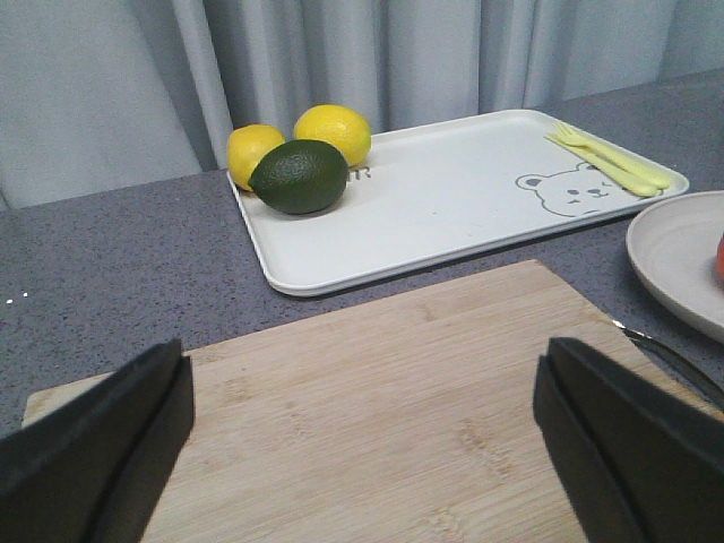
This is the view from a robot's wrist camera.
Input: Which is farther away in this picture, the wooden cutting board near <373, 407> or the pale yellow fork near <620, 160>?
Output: the pale yellow fork
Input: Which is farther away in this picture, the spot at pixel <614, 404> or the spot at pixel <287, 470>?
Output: the spot at pixel <287, 470>
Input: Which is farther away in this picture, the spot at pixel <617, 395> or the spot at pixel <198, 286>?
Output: the spot at pixel <198, 286>
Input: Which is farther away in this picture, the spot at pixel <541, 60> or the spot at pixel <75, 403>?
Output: the spot at pixel <541, 60>
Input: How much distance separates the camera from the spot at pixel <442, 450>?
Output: about 26.1 centimetres
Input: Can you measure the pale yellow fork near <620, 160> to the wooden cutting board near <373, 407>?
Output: about 38.3 centimetres
